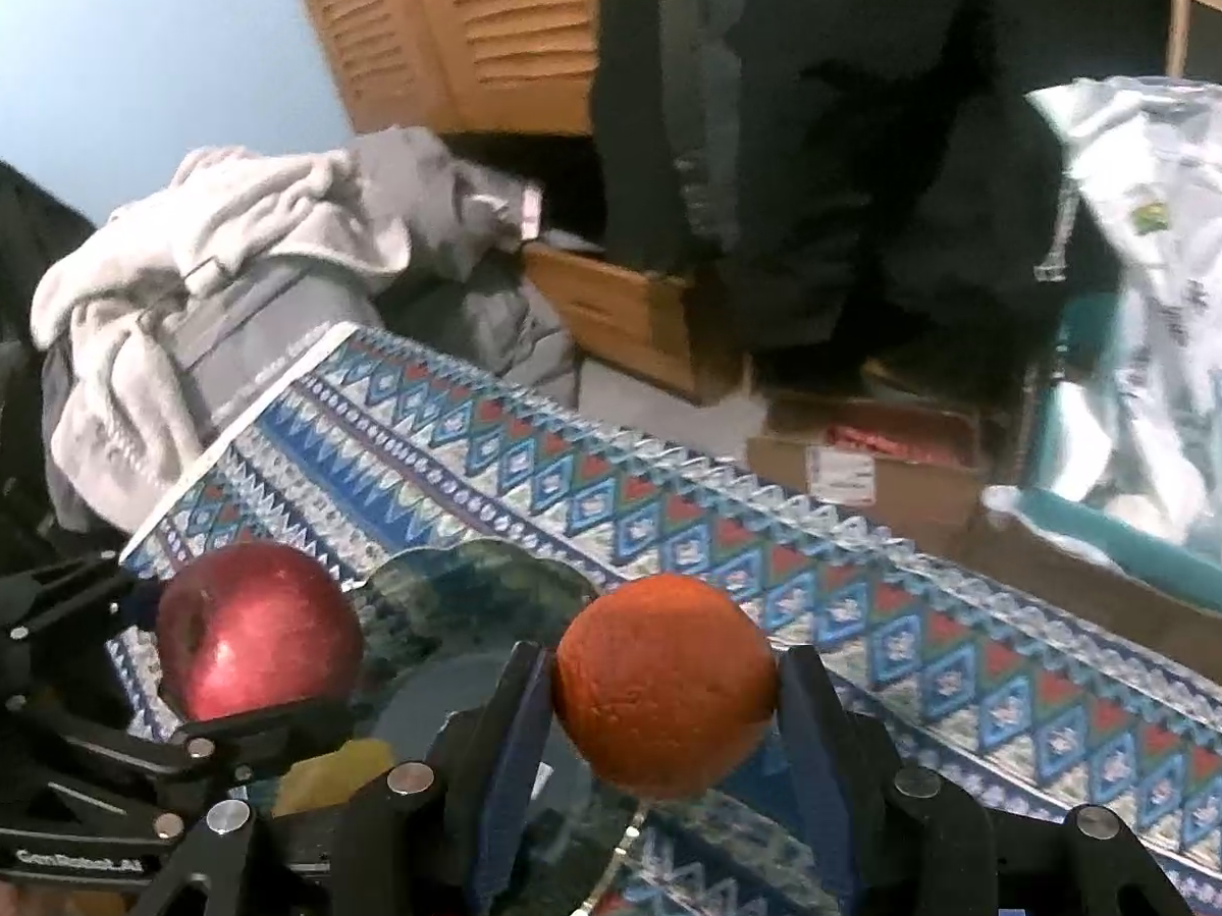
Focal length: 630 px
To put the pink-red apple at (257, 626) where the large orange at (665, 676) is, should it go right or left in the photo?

right

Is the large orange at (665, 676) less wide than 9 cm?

Yes

